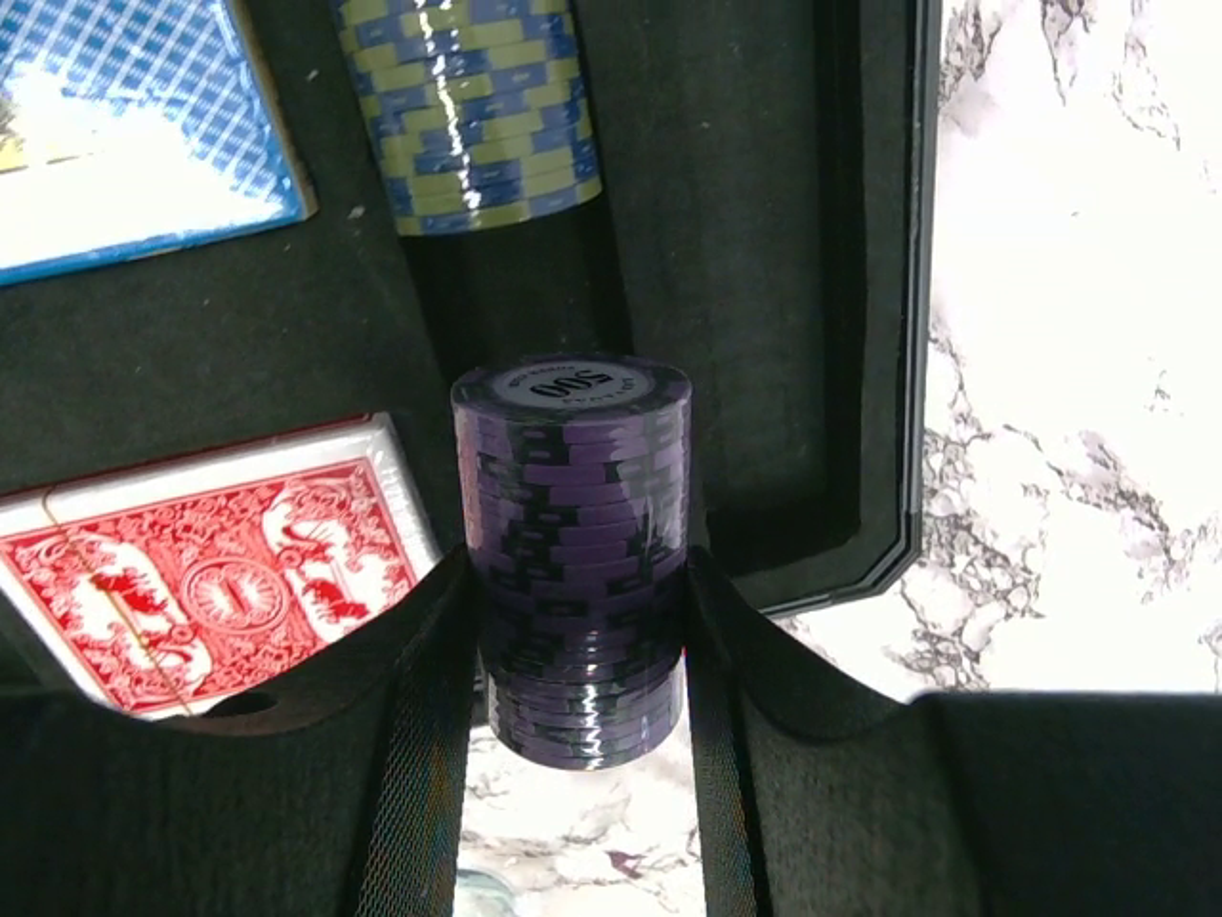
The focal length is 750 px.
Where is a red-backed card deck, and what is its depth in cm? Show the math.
Location: (176, 583)
Opposite edges: (27, 622), (428, 532)
Apparent size = √((428 - 27)² + (622 - 532)²) = 411 px
Actual size ≈ 9.1 cm
Distance from the camera = focal length × actual size / apparent size = 750 × 9.1 / 411 = 16.6 cm
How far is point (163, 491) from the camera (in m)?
0.153
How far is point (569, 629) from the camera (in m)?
0.122
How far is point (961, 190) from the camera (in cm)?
20.8
